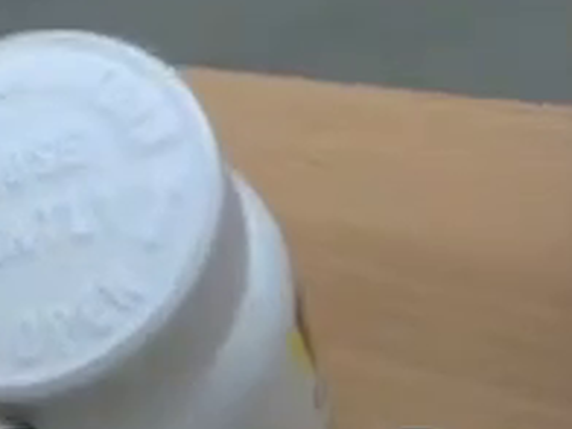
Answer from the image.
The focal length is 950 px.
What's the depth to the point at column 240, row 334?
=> 11.1cm
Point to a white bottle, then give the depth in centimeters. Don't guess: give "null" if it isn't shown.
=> column 89, row 299, 9.5cm
